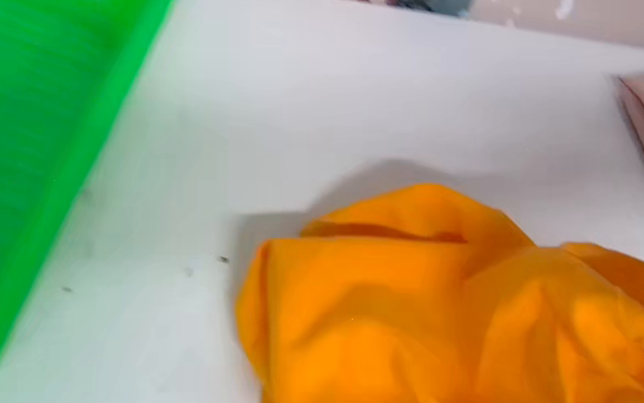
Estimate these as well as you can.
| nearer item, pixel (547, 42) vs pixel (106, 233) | pixel (106, 233) |
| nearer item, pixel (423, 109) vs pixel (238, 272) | pixel (238, 272) |
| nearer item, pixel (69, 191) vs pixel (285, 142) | pixel (69, 191) |
